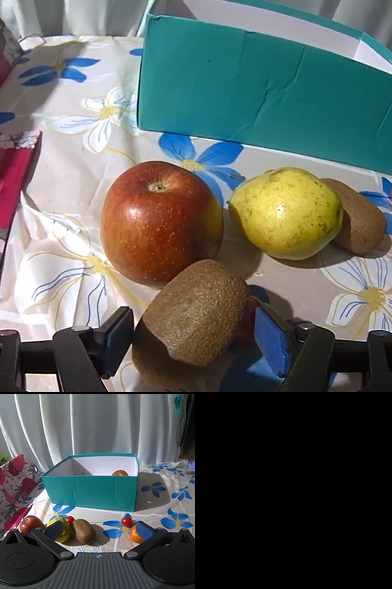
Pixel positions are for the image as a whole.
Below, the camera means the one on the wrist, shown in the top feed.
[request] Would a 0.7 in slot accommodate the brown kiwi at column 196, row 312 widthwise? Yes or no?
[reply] no
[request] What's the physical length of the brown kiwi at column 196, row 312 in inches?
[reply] 2.4
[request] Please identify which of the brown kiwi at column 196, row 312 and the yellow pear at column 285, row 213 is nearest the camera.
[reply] brown kiwi
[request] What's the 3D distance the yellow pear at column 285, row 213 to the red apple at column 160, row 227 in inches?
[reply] 2.9
